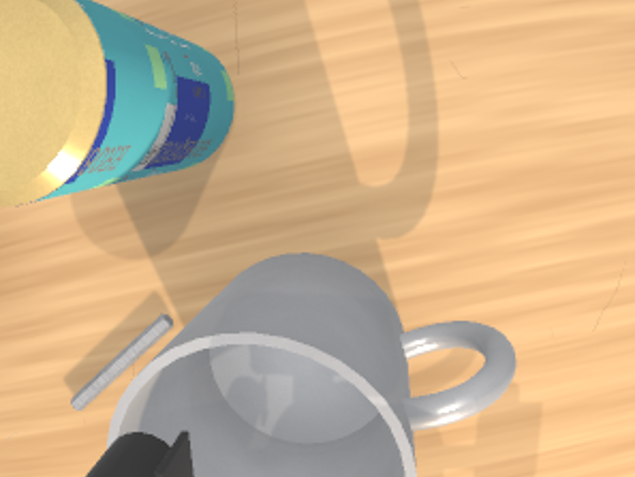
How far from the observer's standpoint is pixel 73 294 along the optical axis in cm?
28.7

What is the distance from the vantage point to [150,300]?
0.284m

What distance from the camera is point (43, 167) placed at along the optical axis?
5.47 inches

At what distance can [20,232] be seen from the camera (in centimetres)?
28.6

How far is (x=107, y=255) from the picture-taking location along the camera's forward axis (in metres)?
0.283

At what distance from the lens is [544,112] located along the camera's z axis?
25.4cm

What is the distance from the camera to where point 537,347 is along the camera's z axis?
269 millimetres

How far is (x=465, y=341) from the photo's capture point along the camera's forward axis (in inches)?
9.09

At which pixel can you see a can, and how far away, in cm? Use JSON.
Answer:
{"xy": [65, 97], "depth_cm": 13.6}

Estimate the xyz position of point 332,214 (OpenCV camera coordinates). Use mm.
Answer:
(6, -9, 269)

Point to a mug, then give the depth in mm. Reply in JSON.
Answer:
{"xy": [300, 426], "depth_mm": 281}
